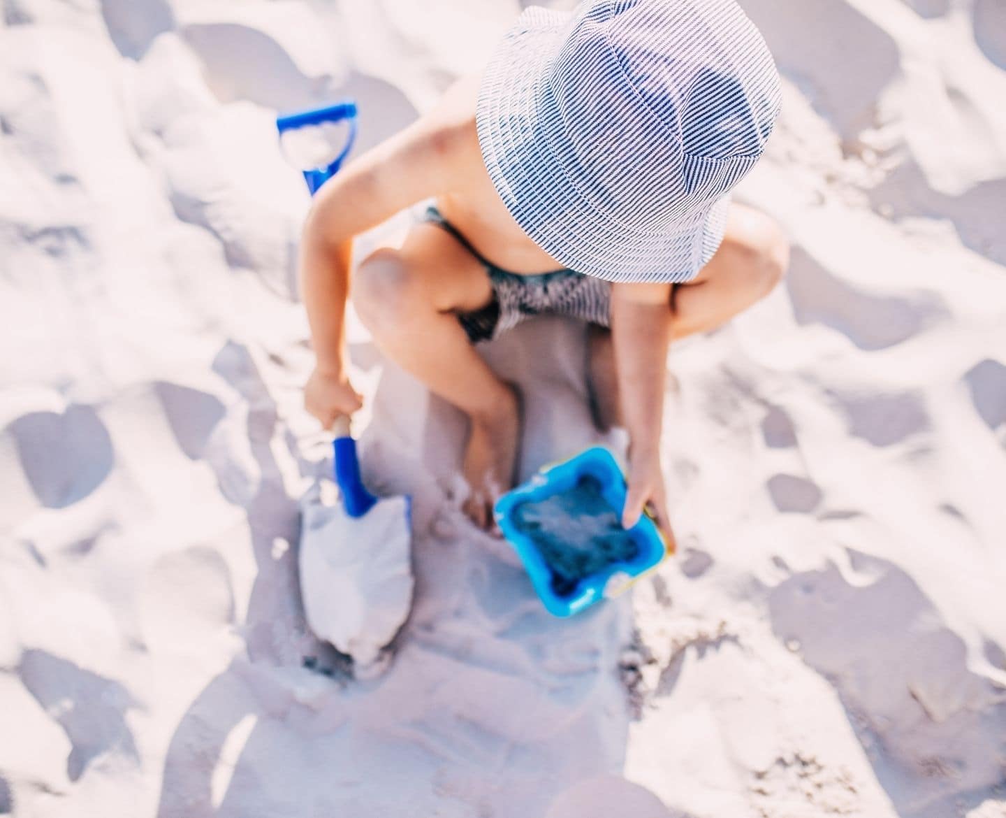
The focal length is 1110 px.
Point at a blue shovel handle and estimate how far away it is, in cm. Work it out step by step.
Location: (342, 433)
Opposite edges: (321, 110), (354, 515)
Size in the image = sqrt((354 - 321)**2 + (515 - 110)**2) = 406 px
True size ~ 36.6 cm
Depth = focal length * true size / size in the image = 1110 * 36.6 / 406 = 100.1 cm
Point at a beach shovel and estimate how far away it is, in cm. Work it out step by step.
Location: (356, 520)
Opposite edges: (316, 109), (365, 673)
Size in the image = sqrt((365 - 316)**2 + (673 - 109)**2) = 566 px
True size ~ 50.4 cm
Depth = focal length * true size / size in the image = 1110 * 50.4 / 566 = 98.8 cm
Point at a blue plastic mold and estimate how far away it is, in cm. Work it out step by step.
Location: (612, 498)
Opposite edges: (543, 468), (614, 596)
Size in the image = sqrt((614 - 543)**2 + (596 - 468)**2) = 146 px
True size ~ 12.7 cm
Depth = focal length * true size / size in the image = 1110 * 12.7 / 146 = 96.6 cm
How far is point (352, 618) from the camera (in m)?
0.96
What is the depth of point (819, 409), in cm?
107.4
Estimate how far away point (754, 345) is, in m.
1.10
